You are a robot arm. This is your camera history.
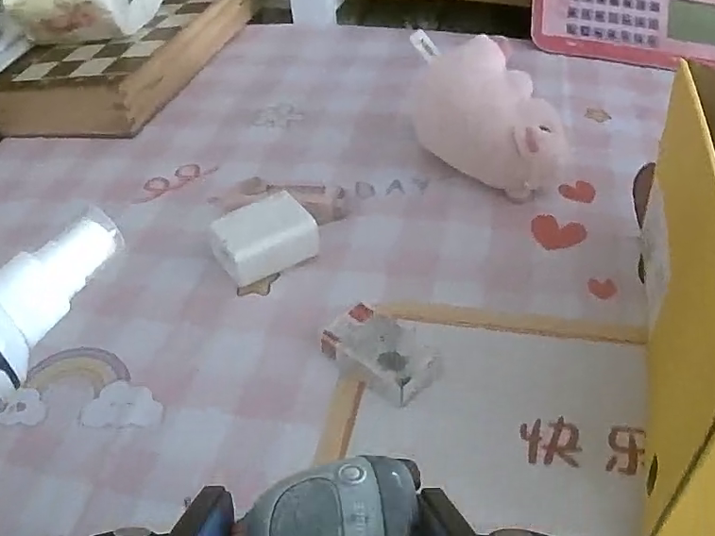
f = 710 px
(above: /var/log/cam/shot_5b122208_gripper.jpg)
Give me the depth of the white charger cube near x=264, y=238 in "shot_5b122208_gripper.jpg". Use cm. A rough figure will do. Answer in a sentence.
The image puts the white charger cube near x=264, y=238 in "shot_5b122208_gripper.jpg" at a depth of 38 cm.
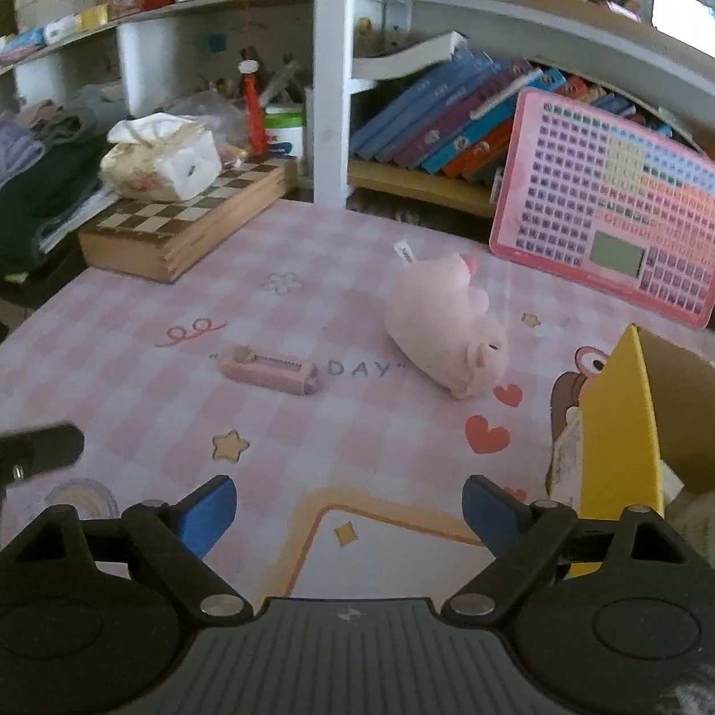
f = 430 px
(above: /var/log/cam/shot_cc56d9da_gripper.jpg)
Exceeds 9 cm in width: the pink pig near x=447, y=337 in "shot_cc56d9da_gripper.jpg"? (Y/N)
N
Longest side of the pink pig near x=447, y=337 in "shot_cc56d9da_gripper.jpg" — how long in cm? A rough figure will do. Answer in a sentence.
In the real world, the longest dimension of the pink pig near x=447, y=337 in "shot_cc56d9da_gripper.jpg" is about 11 cm.
